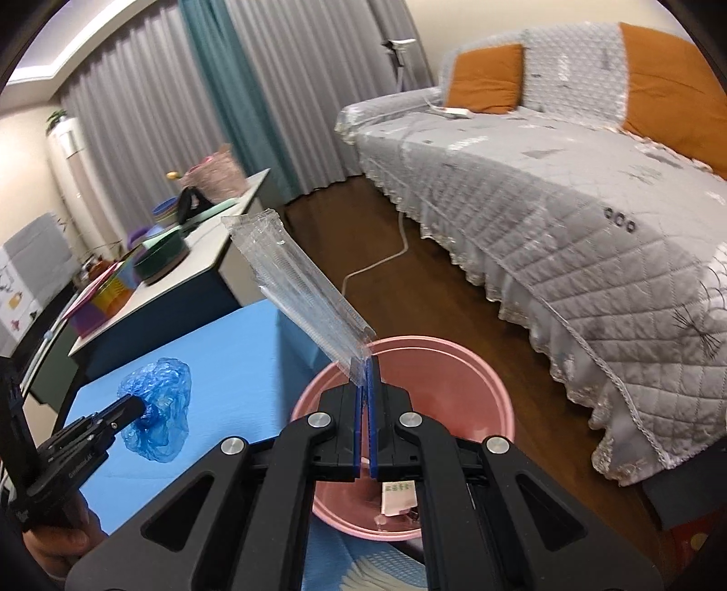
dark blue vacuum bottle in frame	no
grey quilted sofa visible	yes
measured depth of the spot at pixel (569, 423)	40 cm
depth to the cover located at (156, 404)	18 cm
pixel of the pink bin	(455, 364)
